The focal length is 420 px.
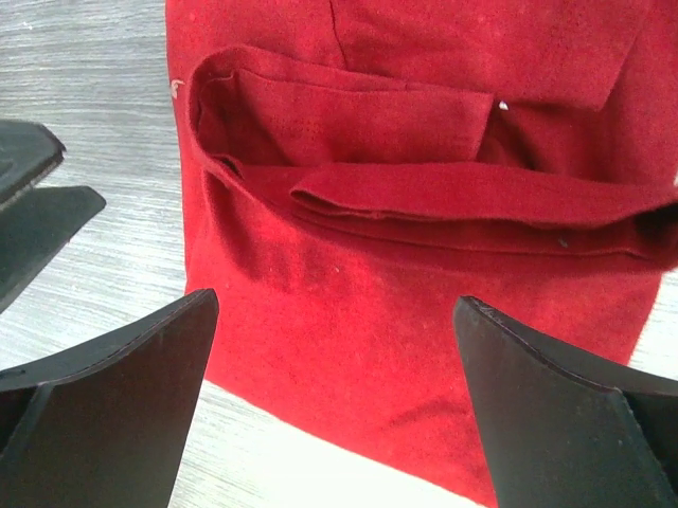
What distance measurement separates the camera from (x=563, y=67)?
0.487 ft

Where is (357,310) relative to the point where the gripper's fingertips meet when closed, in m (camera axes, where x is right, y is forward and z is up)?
(0.011, 0.048, -0.009)

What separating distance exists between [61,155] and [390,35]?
131 millimetres

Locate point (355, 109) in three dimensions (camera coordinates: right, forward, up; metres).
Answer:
(0.006, 0.176, 0.061)

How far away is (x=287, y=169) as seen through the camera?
0.198m

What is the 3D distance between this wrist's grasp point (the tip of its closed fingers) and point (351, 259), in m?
0.051

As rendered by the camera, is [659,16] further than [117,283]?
No

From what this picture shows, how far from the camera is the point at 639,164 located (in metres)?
0.147

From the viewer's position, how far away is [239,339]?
0.775 ft

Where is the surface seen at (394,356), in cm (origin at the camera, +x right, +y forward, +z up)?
(2.5, 19.2, -4.8)

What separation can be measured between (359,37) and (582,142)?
10.0cm

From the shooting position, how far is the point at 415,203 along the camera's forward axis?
0.478 feet

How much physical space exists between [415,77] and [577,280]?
102 millimetres

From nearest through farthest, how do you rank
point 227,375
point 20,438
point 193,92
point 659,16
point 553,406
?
point 20,438
point 553,406
point 659,16
point 193,92
point 227,375

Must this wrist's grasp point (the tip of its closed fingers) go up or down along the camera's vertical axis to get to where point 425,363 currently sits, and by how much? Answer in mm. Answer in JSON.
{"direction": "down", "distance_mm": 33}

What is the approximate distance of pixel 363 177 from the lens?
0.163m

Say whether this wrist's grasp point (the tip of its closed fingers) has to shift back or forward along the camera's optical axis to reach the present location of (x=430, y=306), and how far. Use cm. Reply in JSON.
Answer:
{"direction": "forward", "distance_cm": 3.5}

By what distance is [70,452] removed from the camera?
0.070 metres

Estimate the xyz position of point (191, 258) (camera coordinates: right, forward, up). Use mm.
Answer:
(-85, 236, -3)

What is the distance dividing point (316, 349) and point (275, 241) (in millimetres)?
60

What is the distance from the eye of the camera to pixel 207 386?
0.944 feet

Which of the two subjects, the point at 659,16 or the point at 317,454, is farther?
the point at 317,454

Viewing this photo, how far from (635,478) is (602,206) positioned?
0.095m

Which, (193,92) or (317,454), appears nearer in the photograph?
(193,92)

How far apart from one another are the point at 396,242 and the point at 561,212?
5.6cm

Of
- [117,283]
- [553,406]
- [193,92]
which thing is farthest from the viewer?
[117,283]

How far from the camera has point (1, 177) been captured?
118 millimetres
